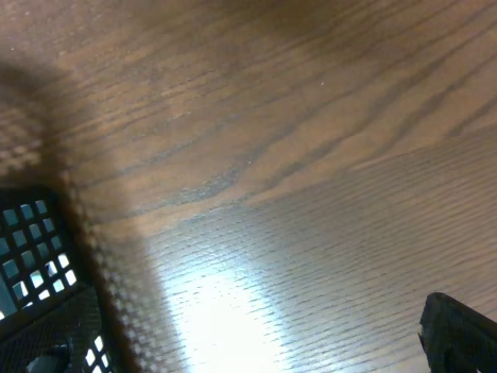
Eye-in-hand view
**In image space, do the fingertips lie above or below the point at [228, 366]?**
above

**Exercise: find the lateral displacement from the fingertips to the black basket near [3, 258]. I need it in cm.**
left: 12.6 centimetres

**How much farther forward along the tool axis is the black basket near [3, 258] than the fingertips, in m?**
0.067 metres

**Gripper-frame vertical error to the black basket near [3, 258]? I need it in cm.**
down: 3.0 centimetres

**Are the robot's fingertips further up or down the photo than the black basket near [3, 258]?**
down

